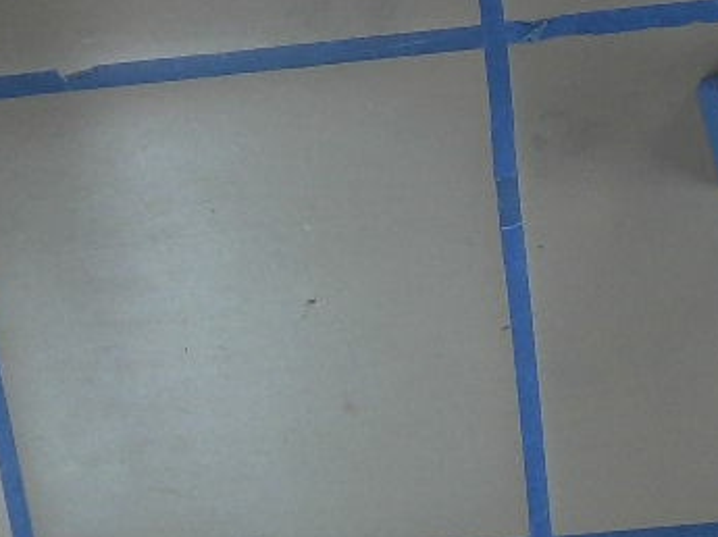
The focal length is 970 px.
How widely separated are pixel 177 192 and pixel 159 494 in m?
0.145

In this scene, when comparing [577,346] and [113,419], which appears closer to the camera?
[577,346]

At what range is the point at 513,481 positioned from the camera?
453 mm

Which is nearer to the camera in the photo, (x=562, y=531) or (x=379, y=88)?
(x=379, y=88)

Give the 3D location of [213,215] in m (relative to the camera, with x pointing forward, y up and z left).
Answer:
(0.442, 0.024, 0.064)

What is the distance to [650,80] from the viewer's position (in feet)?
1.318

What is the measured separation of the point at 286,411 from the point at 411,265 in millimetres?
91

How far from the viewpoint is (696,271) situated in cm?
41.8

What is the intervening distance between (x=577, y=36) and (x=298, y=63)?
121 millimetres

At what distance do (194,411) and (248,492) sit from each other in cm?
4.6

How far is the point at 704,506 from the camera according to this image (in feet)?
1.452

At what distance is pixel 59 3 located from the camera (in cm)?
43.0

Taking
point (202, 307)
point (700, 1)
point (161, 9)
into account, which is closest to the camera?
point (700, 1)

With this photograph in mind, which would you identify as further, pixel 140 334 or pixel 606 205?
pixel 140 334

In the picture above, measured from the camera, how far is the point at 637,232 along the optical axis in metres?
0.417

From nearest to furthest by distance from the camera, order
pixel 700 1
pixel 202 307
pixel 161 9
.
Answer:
1. pixel 700 1
2. pixel 161 9
3. pixel 202 307

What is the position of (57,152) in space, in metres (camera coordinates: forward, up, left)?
(0.445, 0.051, 0.132)

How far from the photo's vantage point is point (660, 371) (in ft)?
1.413

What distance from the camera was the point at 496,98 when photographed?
1.353ft

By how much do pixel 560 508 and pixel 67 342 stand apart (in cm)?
24.0

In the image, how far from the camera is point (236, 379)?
0.459 m

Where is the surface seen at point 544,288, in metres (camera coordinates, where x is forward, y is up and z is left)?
(0.429, -0.009, -0.083)

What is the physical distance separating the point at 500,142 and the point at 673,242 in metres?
0.089
